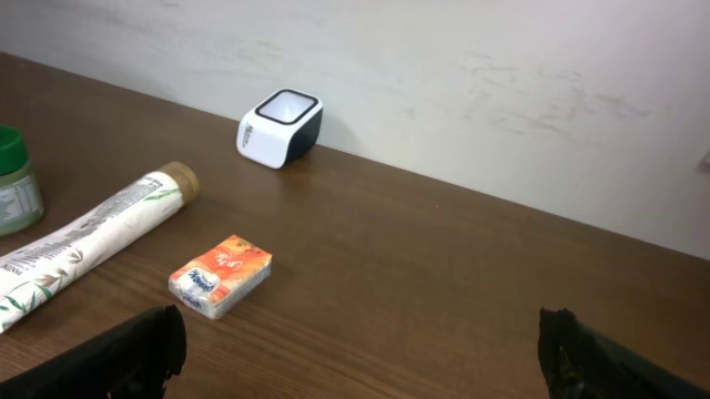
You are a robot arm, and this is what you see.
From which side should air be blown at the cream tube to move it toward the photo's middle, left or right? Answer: left
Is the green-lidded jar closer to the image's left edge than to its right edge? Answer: yes
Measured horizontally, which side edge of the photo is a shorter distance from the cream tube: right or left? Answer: left
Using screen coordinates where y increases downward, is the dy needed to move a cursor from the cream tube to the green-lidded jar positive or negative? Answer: negative
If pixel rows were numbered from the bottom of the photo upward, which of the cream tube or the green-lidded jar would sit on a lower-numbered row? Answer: the cream tube
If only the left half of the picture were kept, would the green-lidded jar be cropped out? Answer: no
